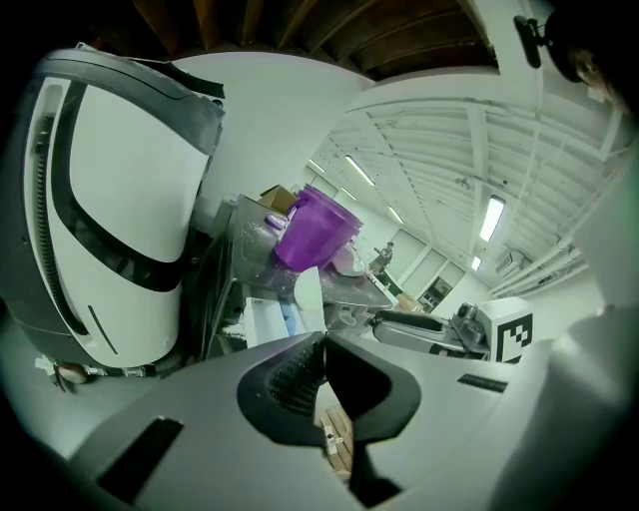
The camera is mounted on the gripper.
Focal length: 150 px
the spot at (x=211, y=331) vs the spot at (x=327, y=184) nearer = the spot at (x=211, y=331)
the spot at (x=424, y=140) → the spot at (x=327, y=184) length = 13.3 ft
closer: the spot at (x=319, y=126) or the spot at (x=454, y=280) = the spot at (x=319, y=126)
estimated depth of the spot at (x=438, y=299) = 14.2 ft
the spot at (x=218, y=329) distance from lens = 0.7 ft
